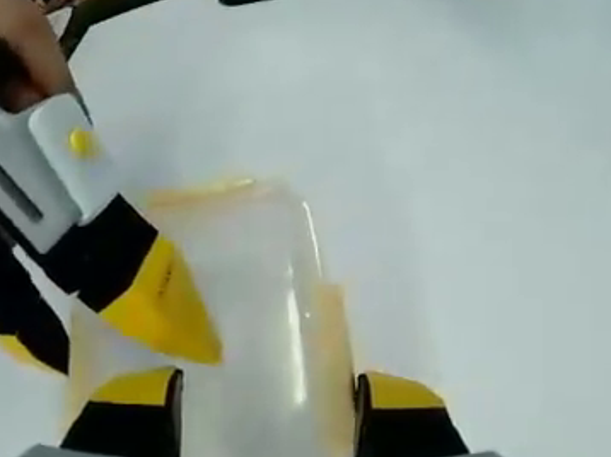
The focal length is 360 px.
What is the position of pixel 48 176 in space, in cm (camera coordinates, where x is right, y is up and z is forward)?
(-5.9, 1.1, 6.7)

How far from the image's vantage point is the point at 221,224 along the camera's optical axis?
0.787 feet

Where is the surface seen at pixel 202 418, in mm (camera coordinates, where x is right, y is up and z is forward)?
(-55, -110, 179)

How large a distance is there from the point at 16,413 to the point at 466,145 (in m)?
0.40

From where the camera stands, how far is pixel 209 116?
292mm

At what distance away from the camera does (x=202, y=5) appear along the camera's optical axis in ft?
1.35

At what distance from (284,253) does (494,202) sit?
147 mm

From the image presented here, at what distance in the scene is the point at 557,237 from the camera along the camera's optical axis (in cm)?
20.5

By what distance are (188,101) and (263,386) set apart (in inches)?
10.03

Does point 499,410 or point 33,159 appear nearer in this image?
point 33,159

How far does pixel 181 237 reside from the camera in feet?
0.78

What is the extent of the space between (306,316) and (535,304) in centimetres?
14.3

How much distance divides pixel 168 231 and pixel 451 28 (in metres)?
0.35

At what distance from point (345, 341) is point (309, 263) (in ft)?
0.17

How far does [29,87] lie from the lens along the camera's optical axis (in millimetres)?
78

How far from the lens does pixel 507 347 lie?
0.18m

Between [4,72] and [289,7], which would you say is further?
[289,7]

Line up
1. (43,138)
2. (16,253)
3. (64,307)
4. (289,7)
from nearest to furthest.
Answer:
1. (43,138)
2. (64,307)
3. (16,253)
4. (289,7)

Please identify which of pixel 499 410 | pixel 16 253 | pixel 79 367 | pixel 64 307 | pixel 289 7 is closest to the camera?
pixel 499 410

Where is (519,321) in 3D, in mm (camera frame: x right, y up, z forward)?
(130, -58, 185)

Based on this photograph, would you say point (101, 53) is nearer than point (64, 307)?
No

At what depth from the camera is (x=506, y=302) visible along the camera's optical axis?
19.2 cm

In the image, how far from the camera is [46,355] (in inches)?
4.70
